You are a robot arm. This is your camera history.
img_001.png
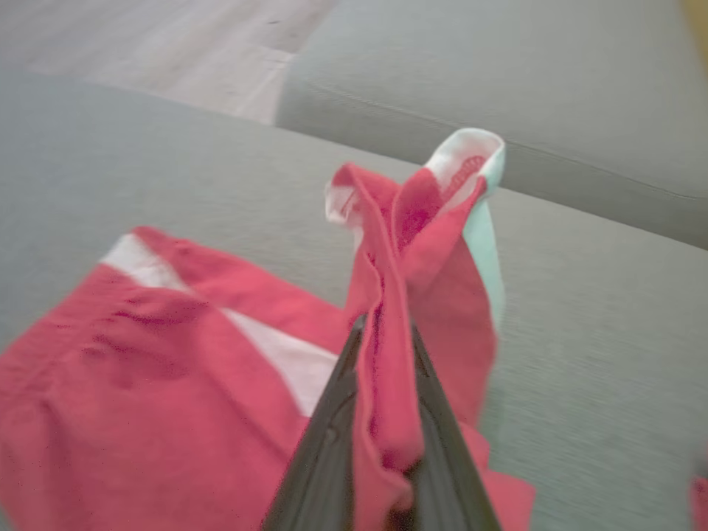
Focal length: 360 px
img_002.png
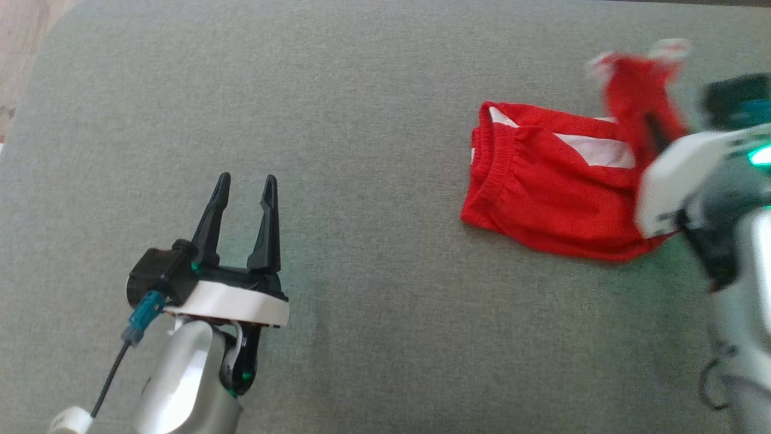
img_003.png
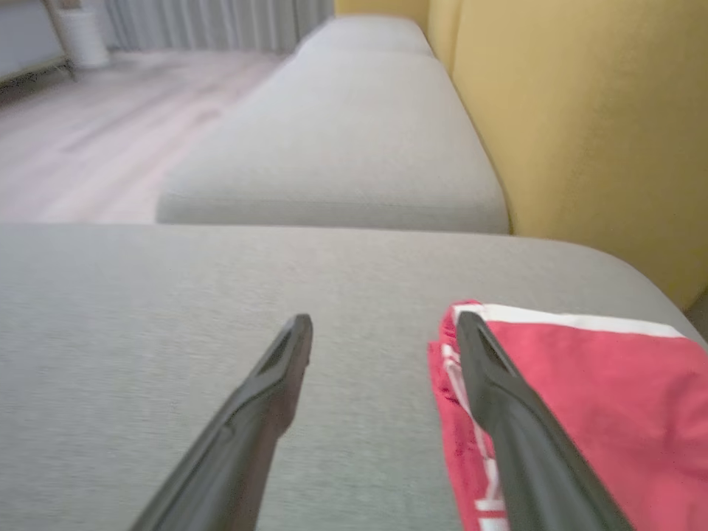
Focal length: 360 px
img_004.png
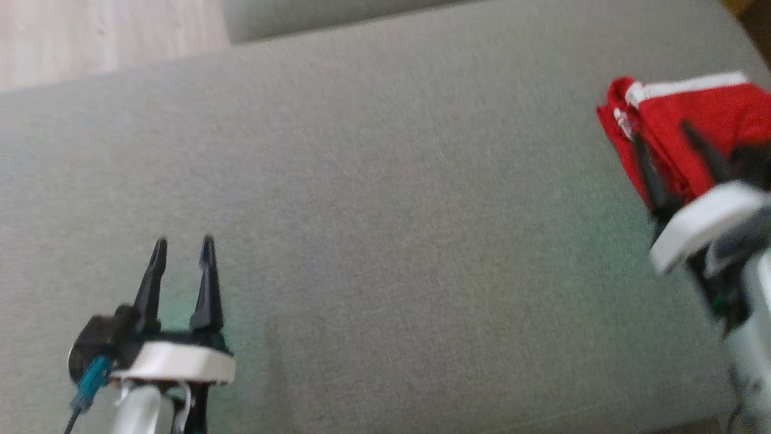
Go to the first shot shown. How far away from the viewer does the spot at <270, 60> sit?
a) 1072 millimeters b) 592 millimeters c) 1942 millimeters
a)
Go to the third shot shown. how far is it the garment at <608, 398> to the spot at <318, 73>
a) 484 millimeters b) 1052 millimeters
b)
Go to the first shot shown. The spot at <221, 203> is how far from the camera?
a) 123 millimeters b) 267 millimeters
b)
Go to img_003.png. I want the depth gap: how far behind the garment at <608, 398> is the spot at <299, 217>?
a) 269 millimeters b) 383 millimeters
b)
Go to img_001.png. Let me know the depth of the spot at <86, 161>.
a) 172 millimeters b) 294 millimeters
b)
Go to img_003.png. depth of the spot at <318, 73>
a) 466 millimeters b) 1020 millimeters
b)
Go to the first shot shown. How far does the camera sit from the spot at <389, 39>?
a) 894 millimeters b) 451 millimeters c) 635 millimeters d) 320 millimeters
b)
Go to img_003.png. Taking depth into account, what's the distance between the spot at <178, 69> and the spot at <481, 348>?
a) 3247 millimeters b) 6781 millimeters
a)
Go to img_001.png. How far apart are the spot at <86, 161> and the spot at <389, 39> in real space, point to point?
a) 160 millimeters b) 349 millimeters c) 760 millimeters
b)
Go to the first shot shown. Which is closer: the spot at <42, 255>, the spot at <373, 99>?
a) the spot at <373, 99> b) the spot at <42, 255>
b)
